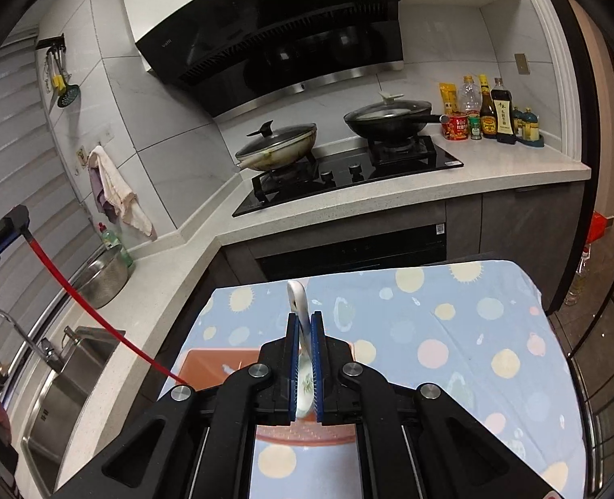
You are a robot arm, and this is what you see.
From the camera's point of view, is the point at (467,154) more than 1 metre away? No.
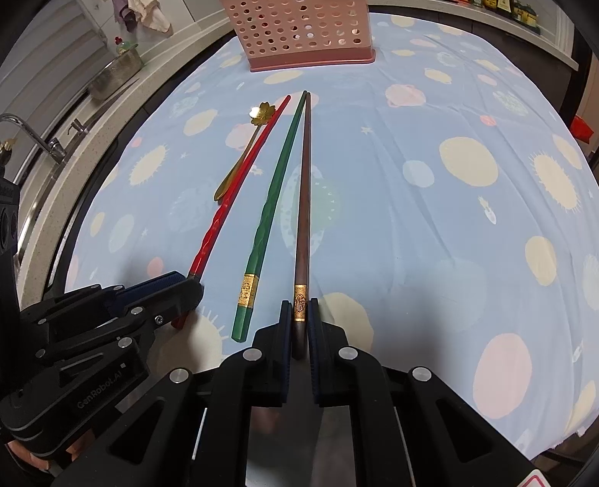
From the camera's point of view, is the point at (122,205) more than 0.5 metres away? No.
